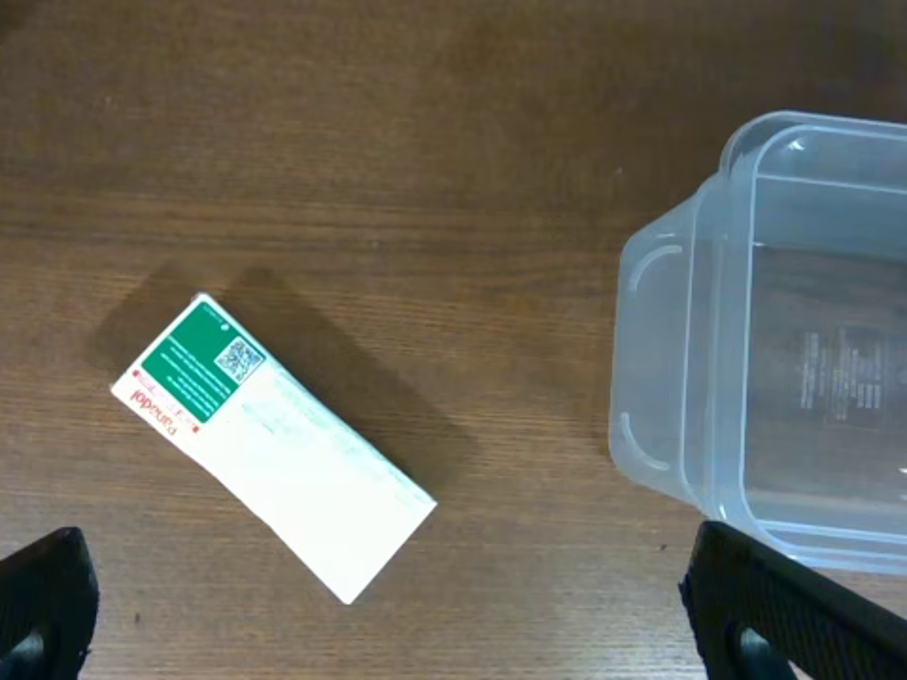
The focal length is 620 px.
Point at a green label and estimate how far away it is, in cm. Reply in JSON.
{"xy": [203, 359], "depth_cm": 22.9}
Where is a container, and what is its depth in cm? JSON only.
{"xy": [804, 403], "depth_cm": 27.8}
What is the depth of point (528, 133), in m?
0.280
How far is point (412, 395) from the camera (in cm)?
26.4
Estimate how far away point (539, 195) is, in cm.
27.8
